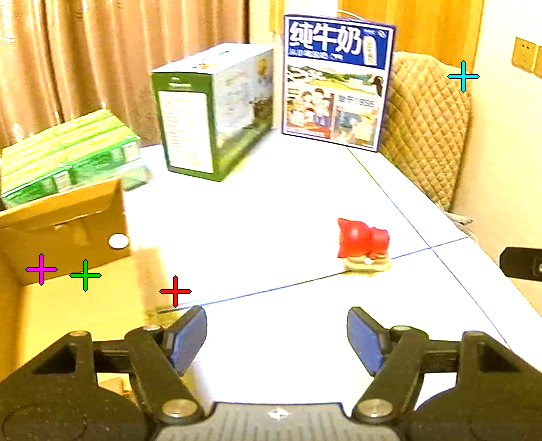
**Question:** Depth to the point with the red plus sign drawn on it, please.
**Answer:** Approximately 40.6 centimetres

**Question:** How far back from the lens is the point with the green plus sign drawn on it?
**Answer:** Approximately 41.6 centimetres

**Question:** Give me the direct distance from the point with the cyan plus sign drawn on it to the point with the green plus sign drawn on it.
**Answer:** Approximately 100.9 centimetres

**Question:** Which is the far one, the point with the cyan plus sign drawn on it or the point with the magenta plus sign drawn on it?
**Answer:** The point with the cyan plus sign drawn on it

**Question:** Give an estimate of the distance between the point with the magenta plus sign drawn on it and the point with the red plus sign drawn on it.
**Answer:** Approximately 20.7 centimetres

